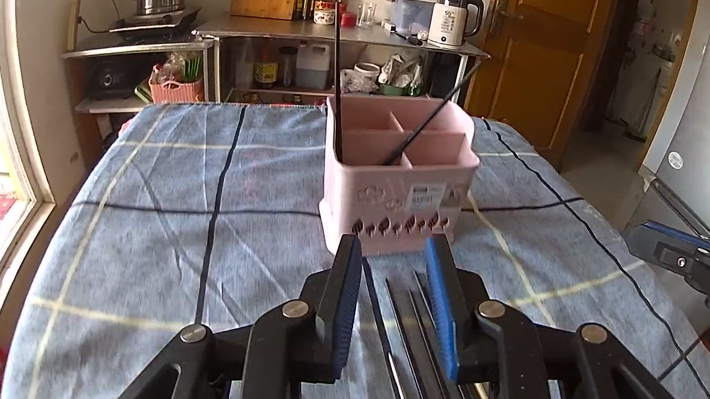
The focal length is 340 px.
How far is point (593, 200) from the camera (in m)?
1.92
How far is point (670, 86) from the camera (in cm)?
209.9
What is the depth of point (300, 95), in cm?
161.1
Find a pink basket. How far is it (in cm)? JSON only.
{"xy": [402, 204], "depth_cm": 33.3}
